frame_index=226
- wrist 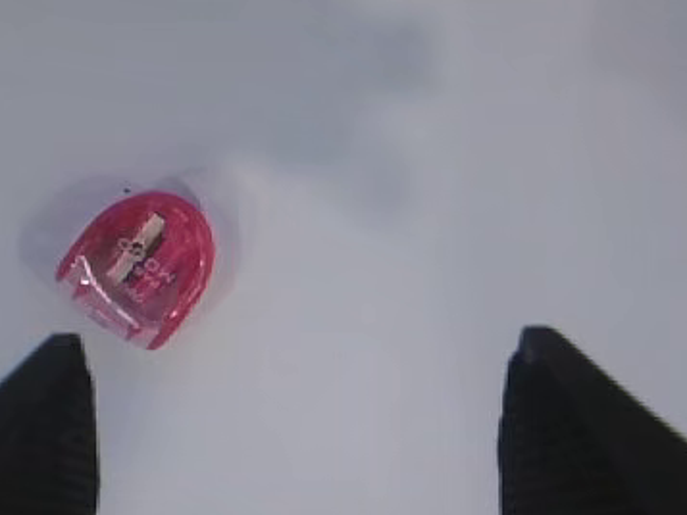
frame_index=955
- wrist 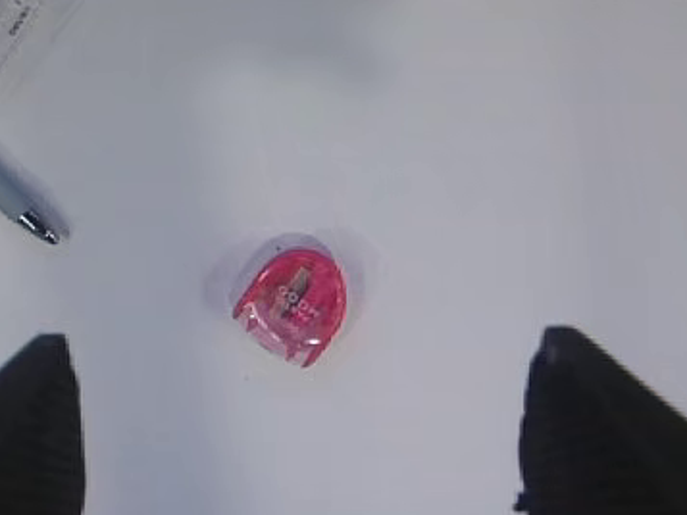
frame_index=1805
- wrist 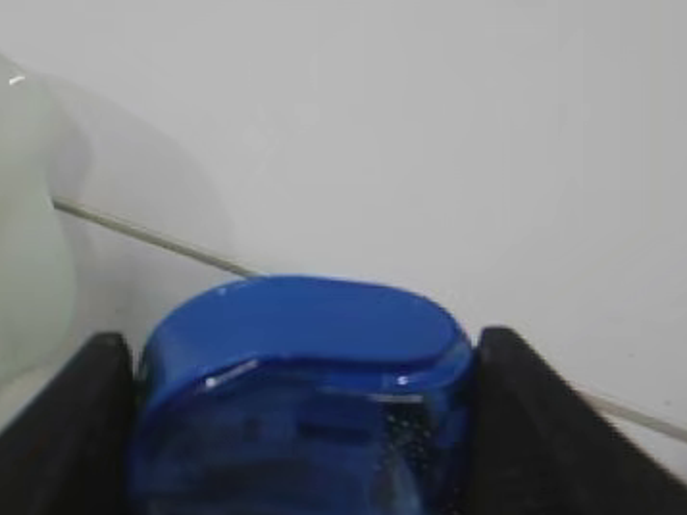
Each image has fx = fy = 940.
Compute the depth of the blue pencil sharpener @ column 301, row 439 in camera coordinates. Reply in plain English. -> It's 11.1 centimetres away.
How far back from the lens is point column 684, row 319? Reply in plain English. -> The camera is 30.6 centimetres from point column 684, row 319.
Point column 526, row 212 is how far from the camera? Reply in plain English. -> Looks like 32.8 centimetres.
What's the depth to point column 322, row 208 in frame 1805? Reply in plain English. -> About 32.4 centimetres.
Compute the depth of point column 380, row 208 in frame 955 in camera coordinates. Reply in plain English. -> It's 36.5 centimetres away.
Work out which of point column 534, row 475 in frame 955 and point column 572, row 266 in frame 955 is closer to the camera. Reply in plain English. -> Point column 534, row 475 in frame 955 sits closer.
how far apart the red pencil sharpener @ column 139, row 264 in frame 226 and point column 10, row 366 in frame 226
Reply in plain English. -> Just about 5.1 centimetres.
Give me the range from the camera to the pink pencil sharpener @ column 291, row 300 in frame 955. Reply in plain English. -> Around 35.3 centimetres.
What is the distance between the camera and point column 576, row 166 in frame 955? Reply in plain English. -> Looks like 36.4 centimetres.
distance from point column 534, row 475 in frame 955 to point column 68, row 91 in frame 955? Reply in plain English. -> roughly 28.8 centimetres
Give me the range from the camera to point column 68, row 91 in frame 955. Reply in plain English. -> I'd estimate 35.9 centimetres.
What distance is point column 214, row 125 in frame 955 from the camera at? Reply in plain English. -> About 36.1 centimetres.
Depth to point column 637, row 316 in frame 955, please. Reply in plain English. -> Looks like 36.9 centimetres.
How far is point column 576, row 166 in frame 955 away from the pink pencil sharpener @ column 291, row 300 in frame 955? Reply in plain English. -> The distance is about 12.0 centimetres.
